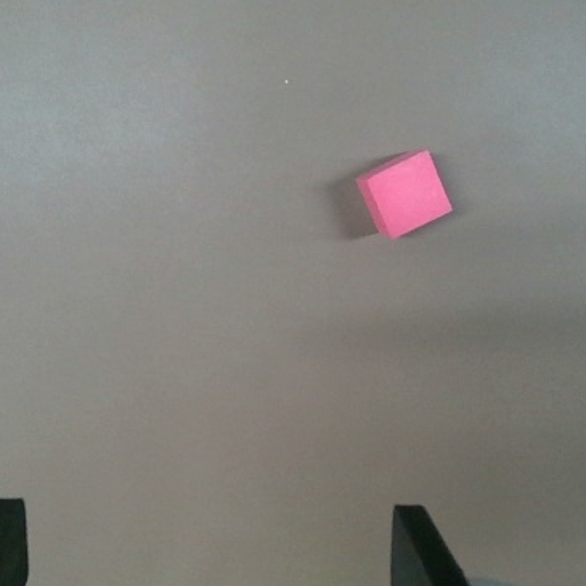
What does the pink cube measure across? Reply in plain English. Best guess: 65 mm.
